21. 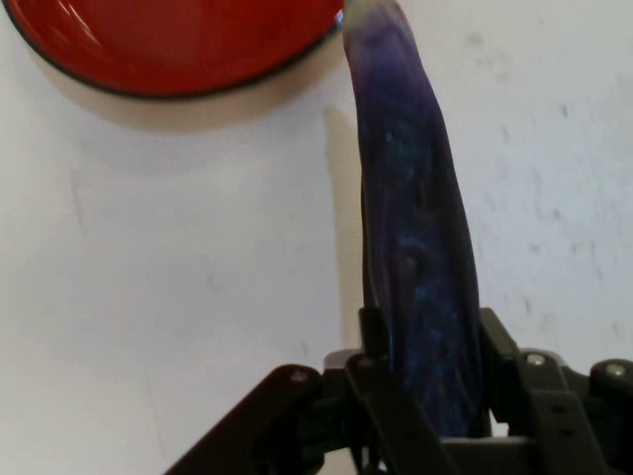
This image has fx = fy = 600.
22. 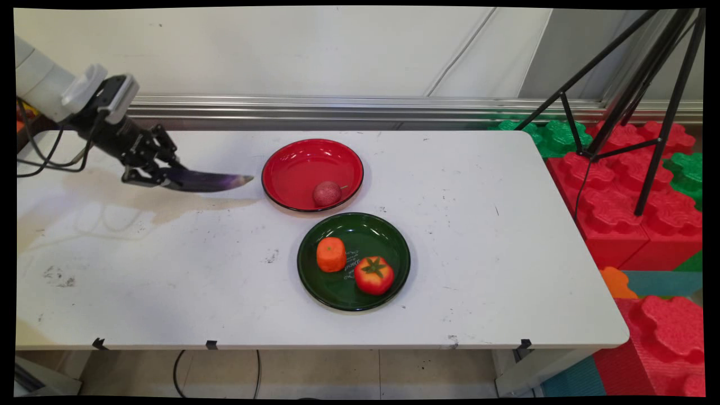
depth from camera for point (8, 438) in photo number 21 Roughly 343 mm.
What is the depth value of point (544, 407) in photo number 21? Roughly 109 mm.
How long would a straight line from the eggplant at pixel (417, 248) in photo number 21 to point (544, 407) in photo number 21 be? Roughly 71 mm.
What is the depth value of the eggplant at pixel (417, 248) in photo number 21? Roughly 173 mm.
